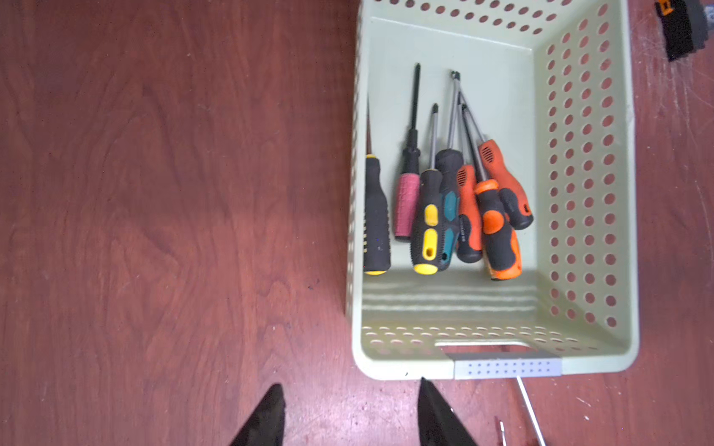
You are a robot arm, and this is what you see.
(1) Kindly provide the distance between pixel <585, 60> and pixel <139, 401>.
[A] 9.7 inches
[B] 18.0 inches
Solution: [B] 18.0 inches
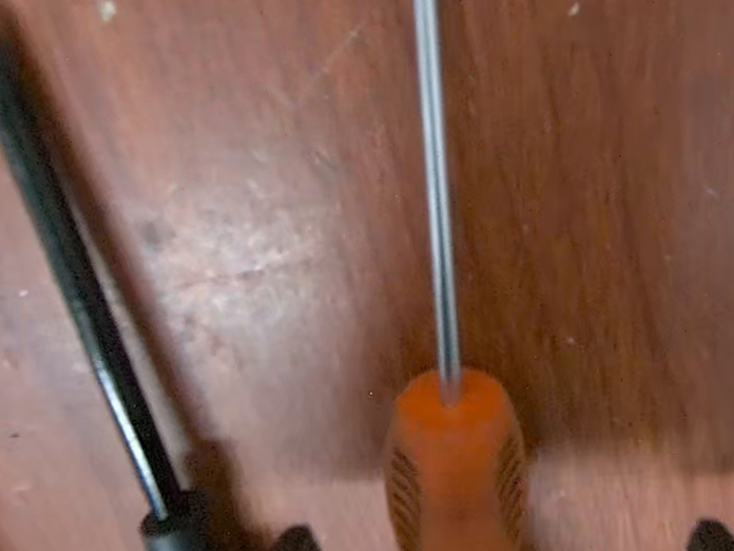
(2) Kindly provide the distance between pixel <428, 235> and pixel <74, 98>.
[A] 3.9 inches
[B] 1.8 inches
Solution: [B] 1.8 inches
